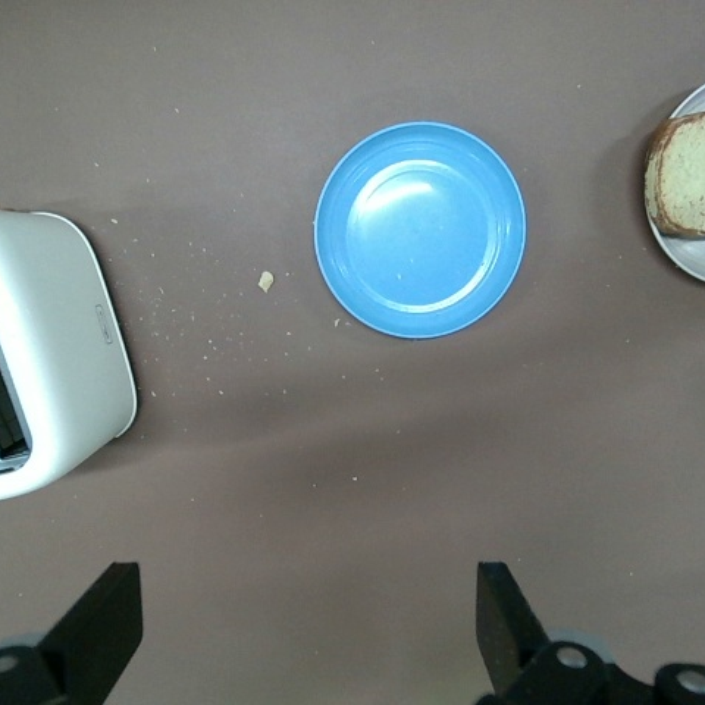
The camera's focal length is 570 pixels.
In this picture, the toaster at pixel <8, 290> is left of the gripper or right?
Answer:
Left, as far as I can tell.
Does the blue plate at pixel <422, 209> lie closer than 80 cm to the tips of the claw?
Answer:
Yes.
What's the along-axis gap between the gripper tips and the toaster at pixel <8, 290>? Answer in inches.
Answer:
That'd be 10.0 in.
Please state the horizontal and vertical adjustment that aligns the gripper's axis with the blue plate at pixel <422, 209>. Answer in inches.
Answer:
Move 3.2 in to the right and 6.7 in up.
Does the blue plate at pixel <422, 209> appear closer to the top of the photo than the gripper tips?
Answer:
Yes.
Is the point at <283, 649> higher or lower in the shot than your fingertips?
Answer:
In the shot, the point at <283, 649> appears lower than the fingertips.
